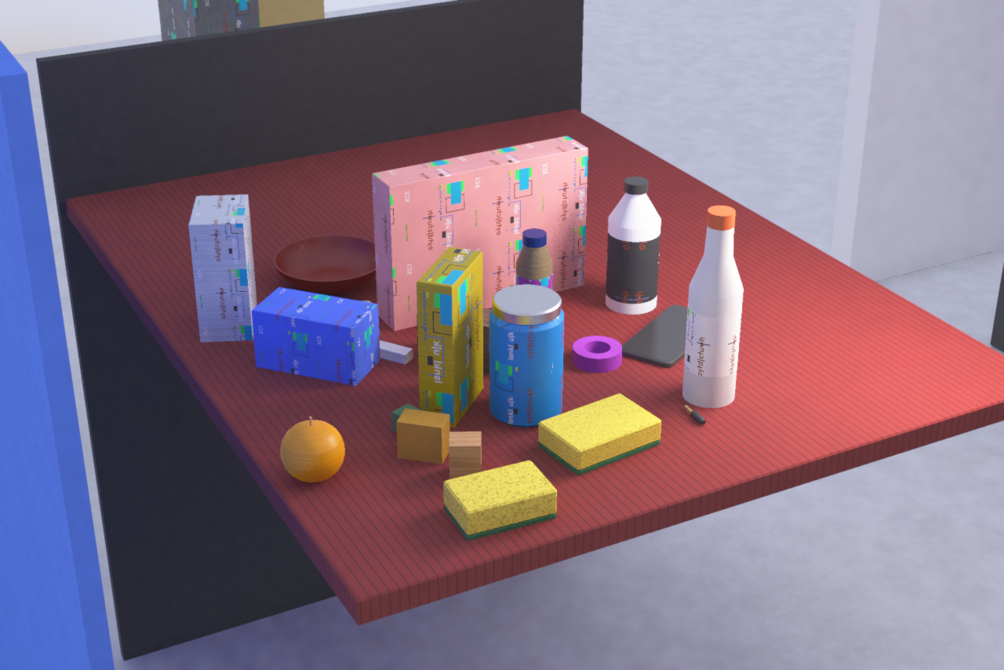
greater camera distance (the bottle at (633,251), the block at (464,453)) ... bottle
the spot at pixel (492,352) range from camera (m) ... 1.7
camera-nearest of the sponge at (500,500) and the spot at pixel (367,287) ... sponge at (500,500)
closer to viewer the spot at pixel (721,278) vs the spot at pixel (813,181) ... spot at pixel (721,278)
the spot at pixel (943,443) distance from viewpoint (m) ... 3.4
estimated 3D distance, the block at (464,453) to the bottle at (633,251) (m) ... 0.4
